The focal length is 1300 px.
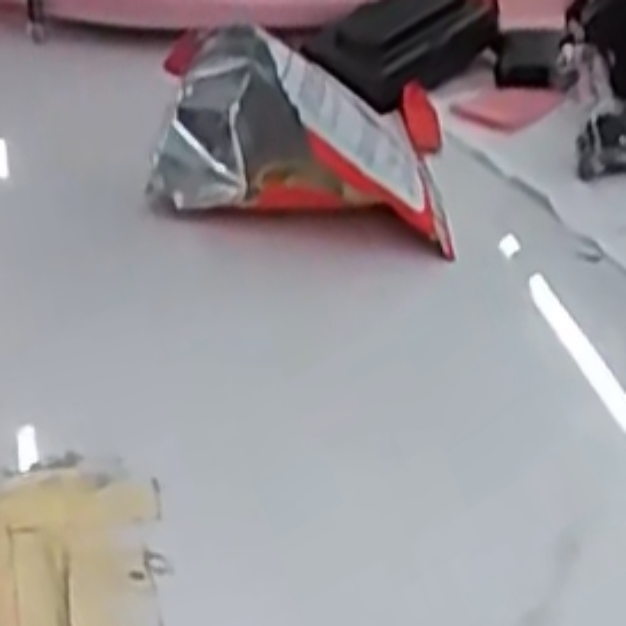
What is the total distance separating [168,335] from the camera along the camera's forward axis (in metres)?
0.486

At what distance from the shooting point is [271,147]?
0.527 metres

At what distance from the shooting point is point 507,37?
63.7 centimetres

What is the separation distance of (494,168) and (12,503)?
0.925ft

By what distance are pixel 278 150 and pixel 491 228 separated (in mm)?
90

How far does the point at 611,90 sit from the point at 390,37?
9.8 cm

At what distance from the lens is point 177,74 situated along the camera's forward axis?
50.8 cm

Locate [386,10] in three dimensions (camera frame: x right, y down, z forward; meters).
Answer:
(0.033, -0.138, 0.611)

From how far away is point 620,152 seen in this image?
1.792 feet

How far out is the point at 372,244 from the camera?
49.8 cm

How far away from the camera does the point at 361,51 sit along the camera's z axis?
0.593m

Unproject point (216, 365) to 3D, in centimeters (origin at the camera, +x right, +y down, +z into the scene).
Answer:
(-3.6, 2.0, 48.6)

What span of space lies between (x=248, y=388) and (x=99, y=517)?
0.141m

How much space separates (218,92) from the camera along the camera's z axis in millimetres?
515

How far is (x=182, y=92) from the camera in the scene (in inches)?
20.08

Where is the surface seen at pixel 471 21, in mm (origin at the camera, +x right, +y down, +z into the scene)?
(74, -137, 638)

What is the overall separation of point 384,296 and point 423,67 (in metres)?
0.158
